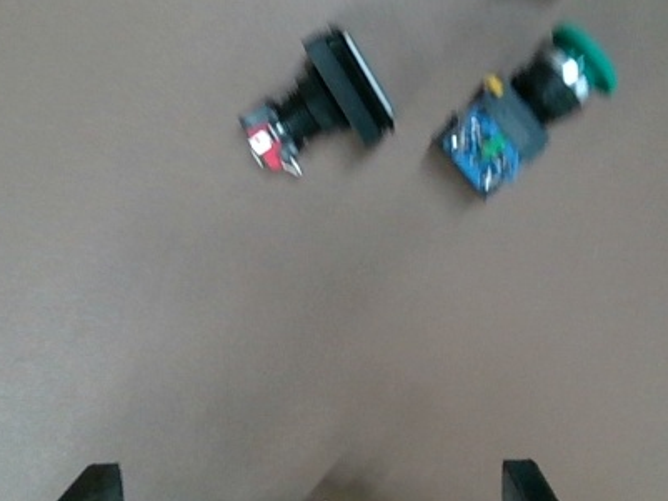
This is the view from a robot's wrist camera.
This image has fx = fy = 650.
Can you tell how far the surface at <432, 198> is from the camera? Reply in plain English.
The distance from the camera to the surface at <432, 198> is 30.8 cm.
From this vantage point, how far off is the surface at <390, 458>? Reply in plain English.
The surface at <390, 458> lies at roughly 34.0 cm from the camera.
What is the direct line distance between the surface at <219, 213> and the surface at <250, 343>? Reply in plain English.
A straight line from the surface at <219, 213> to the surface at <250, 343> would be 6.7 cm long.
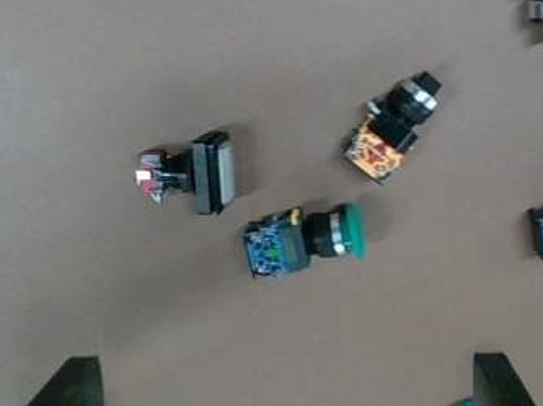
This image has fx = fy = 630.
Can you tell how far the surface at <413, 75> is from the camera? Reply in plain English.
The distance from the camera to the surface at <413, 75> is 41.2 cm.
From this vantage point, how far off is the surface at <367, 12>? Reply in plain English.
The surface at <367, 12> lies at roughly 40.2 cm from the camera.
What is the direct line distance between the surface at <411, 370> and the surface at <413, 75>? Reply in plain English.
A straight line from the surface at <411, 370> to the surface at <413, 75> would be 22.3 cm long.
